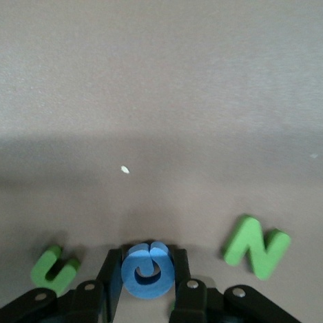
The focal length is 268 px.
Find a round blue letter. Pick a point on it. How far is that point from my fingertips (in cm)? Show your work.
Where the fingertips would meet: at (147, 263), depth ~ 16.4 cm
Round blue letter: at (150, 290), depth ~ 14.7 cm
Forward = object depth - fingertip depth = 14.7 - 16.4 = -1.7 cm
Right of the fingertips ~ 0.3 cm
Down from the fingertips ~ 0.9 cm
Distance = sqrt(forward**2 + right**2 + down**2) = sqrt((-1.7)**2 + 0.3**2 + 0.9**2) = 1.9 cm
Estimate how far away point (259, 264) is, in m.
0.156
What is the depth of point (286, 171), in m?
0.155
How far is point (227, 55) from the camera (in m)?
0.145
